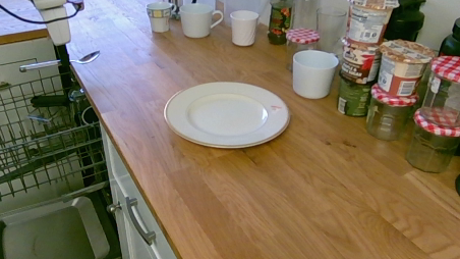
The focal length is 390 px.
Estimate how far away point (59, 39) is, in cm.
83.6
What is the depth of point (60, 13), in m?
0.816
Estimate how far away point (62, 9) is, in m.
0.818
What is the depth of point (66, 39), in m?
0.842
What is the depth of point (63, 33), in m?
0.833
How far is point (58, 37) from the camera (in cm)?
83.2
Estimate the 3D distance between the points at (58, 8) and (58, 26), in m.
0.035
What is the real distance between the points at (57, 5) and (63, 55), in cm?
16.9
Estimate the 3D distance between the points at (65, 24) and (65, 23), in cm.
0.2
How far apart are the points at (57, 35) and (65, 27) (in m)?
0.024
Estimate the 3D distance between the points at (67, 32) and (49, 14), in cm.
4.9
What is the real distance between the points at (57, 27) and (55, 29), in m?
0.006
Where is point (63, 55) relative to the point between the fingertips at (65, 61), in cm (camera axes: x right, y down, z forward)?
0.4, -1.1, -2.5
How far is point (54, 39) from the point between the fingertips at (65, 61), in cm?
15.0
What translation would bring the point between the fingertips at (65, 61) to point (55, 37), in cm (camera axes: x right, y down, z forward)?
3.1, -3.0, -14.7
